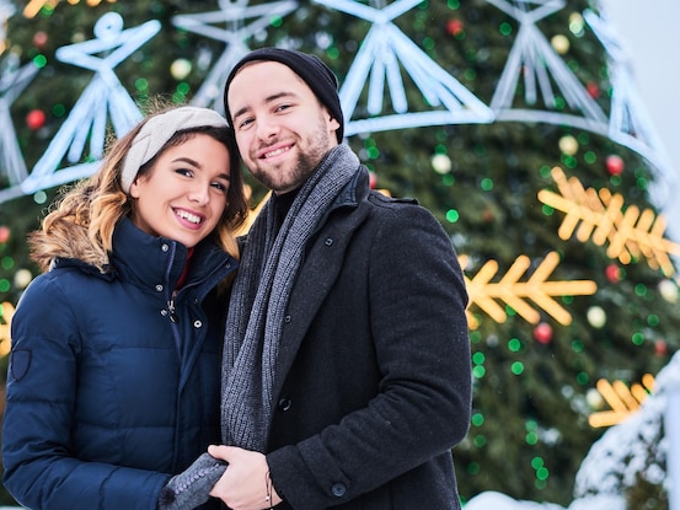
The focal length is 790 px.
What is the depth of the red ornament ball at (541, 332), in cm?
432.8
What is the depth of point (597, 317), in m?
4.559
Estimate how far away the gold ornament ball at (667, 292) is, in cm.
505.5
